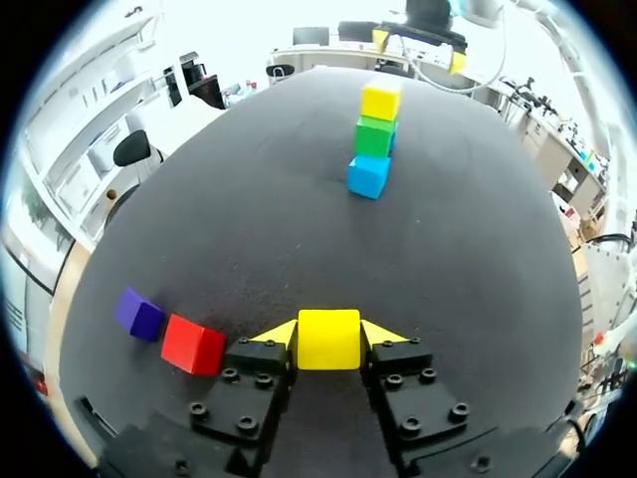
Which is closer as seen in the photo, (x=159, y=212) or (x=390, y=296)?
(x=390, y=296)

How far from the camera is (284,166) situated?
0.221 m

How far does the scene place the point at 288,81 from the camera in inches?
18.17

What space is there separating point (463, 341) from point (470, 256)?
7.6 cm

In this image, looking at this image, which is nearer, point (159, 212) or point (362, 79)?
point (159, 212)

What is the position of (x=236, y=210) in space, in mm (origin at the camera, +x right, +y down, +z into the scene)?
(-89, -32, 187)

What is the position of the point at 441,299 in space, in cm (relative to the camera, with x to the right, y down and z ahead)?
(8.5, 4.2, 13.8)

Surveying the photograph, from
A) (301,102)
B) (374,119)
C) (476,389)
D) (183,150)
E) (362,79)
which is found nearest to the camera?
(476,389)

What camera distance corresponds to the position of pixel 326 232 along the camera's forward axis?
0.564 ft

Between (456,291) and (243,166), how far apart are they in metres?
0.255

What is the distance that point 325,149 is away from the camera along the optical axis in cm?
23.8

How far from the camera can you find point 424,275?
0.489 feet

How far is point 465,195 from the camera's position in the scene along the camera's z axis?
19.8 centimetres

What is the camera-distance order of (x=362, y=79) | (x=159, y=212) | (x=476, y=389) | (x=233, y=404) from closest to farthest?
(x=233, y=404) → (x=476, y=389) → (x=159, y=212) → (x=362, y=79)

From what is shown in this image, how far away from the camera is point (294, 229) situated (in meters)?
0.174

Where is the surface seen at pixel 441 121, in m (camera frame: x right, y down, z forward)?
(0.217, -0.233, 0.310)

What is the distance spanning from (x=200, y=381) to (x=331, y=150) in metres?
0.267

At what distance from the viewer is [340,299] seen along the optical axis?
0.464ft

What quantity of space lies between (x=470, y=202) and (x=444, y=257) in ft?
0.297

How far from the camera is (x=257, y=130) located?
0.277 meters

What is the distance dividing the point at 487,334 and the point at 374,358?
0.121m

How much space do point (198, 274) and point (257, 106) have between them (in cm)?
36.6

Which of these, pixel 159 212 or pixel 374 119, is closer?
pixel 374 119
